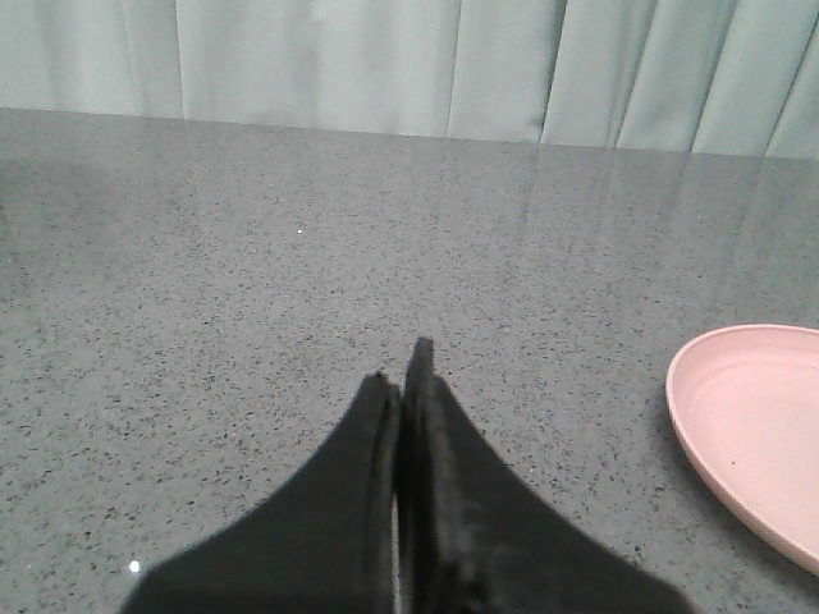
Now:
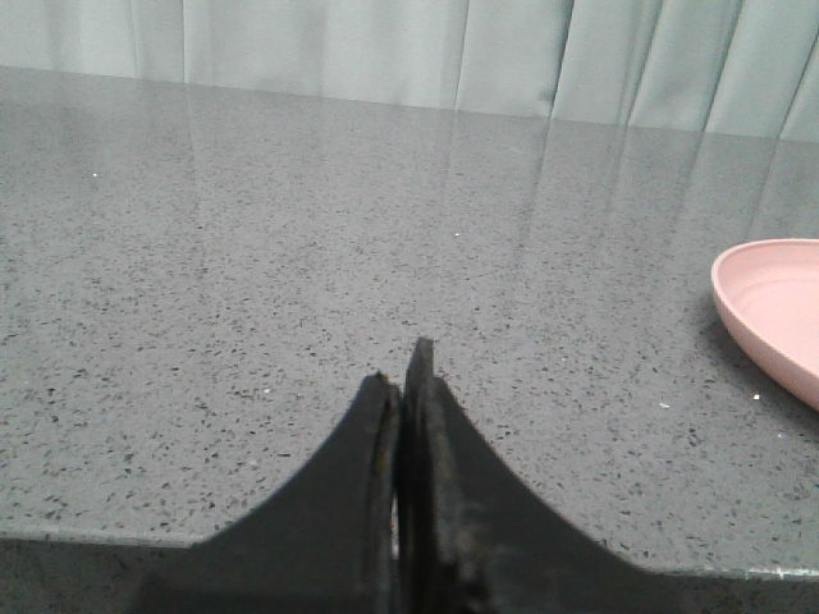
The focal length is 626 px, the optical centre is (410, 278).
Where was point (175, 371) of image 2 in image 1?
[191, 504]
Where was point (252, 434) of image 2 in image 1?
hidden
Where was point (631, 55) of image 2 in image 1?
[619, 81]
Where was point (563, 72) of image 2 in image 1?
[552, 99]
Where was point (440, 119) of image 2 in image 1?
[433, 152]
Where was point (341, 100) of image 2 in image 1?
[336, 131]
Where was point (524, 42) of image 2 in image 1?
[513, 72]
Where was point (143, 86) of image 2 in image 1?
[144, 126]
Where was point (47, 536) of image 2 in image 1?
out of view
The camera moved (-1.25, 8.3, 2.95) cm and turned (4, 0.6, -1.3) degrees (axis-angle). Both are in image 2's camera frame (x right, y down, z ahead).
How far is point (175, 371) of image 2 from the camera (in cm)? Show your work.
Match in image 1: (191, 504)
Lens distortion: small
Corrected for the turn = (191, 504) rotated by (-4, -0.6, 1.3) degrees = (172, 550)
Disparity in y = 550 − 371 = 179 px
Pixels from centre = 550 − 278 = 272 px
Depth = (focal length × move down − pixels from centre × move ahead) / disparity = (626 × 8.3 − 272 × 2.95) / 179 = (5195.8 − 802.4) / 179 = 4393.4 / 179 = 24.5 cm
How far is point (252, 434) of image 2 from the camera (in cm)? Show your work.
Match in image 1: hidden, so can't triangulate
Estimated depth ≈ 21.9 cm
